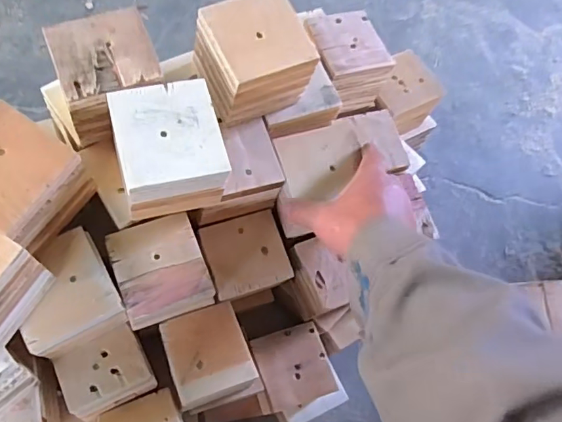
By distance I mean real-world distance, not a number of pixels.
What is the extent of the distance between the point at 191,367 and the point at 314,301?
6.47 inches

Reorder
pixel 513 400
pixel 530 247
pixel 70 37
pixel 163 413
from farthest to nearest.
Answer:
1. pixel 530 247
2. pixel 163 413
3. pixel 70 37
4. pixel 513 400

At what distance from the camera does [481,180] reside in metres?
0.976

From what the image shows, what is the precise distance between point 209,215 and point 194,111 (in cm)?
13.1

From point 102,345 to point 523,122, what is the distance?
3.013 feet

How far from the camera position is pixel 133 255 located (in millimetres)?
467

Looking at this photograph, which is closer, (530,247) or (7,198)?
(7,198)

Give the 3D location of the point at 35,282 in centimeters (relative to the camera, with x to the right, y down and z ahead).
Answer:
(-21.7, 6.3, 39.5)

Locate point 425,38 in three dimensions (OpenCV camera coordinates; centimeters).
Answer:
(28.5, -34.7, 109.0)

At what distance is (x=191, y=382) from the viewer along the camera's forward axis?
1.616 ft

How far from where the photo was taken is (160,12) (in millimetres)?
995

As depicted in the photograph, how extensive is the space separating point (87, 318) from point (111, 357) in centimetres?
8.0

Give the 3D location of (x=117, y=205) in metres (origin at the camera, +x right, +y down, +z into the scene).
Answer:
(-0.169, -0.005, 0.475)

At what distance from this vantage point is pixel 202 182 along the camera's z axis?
443mm

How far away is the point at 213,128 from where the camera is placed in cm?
44.0

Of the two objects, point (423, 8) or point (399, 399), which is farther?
point (423, 8)

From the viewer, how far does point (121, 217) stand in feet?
1.552

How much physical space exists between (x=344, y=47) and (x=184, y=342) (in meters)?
0.395

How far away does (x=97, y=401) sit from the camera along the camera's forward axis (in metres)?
0.453

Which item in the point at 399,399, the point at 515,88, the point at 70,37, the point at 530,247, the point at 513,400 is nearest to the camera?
the point at 513,400

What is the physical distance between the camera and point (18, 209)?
0.367 m

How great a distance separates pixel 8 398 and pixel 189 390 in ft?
0.582

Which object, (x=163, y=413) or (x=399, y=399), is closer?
(x=399, y=399)
